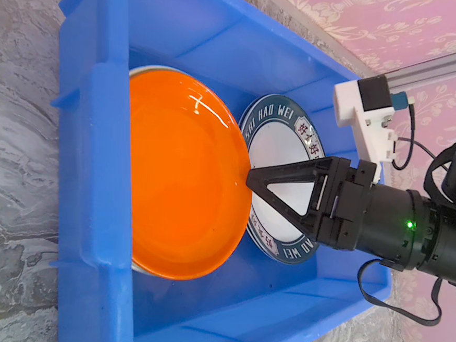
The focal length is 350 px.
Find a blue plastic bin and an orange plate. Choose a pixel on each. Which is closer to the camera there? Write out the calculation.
Blue plastic bin: pixel (155, 22), depth ≈ 25.4 cm
Orange plate: pixel (189, 148), depth ≈ 28.9 cm
Depths: 25.4 < 28.9
Answer: blue plastic bin
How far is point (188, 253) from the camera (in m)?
0.27
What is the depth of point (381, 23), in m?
0.61
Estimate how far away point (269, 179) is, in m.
0.32
